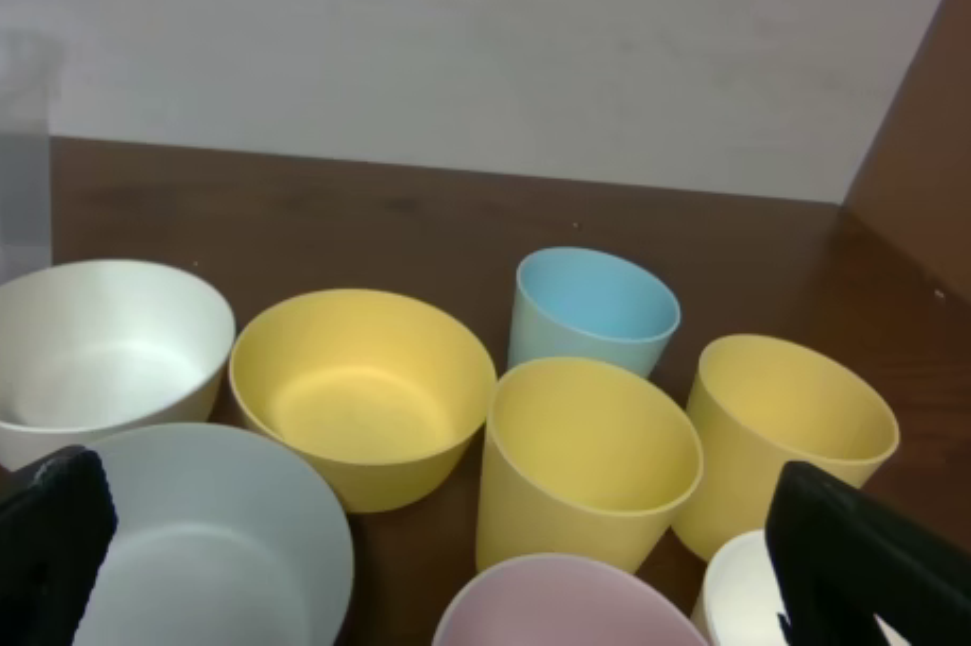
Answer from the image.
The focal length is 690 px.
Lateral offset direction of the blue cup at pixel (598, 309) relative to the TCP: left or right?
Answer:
Right
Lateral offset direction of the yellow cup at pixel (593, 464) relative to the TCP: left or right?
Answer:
Right
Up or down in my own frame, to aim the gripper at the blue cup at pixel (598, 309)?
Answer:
Down
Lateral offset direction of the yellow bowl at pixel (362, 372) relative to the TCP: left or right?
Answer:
Left
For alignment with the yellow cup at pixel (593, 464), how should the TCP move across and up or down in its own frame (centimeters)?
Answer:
6.7cm to the right, then 12.3cm down
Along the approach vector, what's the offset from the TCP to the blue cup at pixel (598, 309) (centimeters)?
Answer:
24.0cm
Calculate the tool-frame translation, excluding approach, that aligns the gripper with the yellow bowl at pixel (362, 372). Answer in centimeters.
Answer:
3.7cm to the left, then 13.5cm down
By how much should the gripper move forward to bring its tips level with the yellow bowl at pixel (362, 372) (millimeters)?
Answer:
237mm
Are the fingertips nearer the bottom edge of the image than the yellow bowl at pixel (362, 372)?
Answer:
Yes
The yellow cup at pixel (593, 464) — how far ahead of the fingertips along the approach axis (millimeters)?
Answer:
152mm
